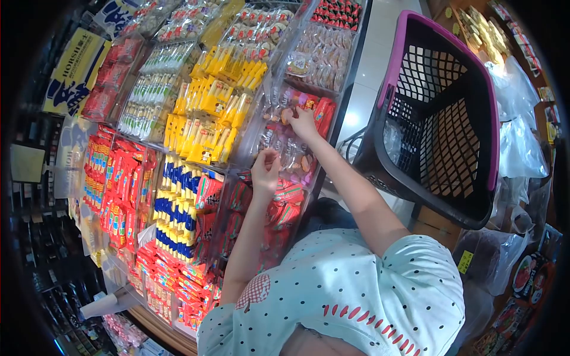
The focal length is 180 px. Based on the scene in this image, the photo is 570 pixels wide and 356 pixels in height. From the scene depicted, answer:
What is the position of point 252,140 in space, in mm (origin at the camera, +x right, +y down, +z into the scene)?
(-112, -135, 531)

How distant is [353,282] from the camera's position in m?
0.186

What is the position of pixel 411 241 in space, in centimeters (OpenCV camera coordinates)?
(15.9, 7.3, 19.1)

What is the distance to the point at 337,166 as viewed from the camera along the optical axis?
0.373 meters

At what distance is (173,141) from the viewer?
387mm

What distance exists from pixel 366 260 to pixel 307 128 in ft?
1.054

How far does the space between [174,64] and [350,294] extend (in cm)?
58.9

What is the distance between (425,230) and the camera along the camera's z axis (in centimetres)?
103.4

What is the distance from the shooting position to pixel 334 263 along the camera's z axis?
221 millimetres

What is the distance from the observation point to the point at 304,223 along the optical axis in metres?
0.636

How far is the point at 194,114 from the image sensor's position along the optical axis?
36.2 cm

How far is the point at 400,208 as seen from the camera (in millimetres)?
1522

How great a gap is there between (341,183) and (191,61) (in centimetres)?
49.3

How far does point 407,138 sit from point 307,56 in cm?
56.5

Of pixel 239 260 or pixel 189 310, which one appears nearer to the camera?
pixel 239 260

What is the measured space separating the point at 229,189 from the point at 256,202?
0.137m

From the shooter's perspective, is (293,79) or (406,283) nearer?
(406,283)

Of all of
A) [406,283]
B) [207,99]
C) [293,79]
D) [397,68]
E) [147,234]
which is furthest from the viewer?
[293,79]

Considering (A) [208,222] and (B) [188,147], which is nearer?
(B) [188,147]

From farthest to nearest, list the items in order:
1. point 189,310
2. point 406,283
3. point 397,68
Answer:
1. point 189,310
2. point 397,68
3. point 406,283

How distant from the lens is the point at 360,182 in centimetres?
33.9

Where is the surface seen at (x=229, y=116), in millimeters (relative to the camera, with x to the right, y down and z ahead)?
(-143, -164, 398)

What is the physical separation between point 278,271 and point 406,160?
0.725m
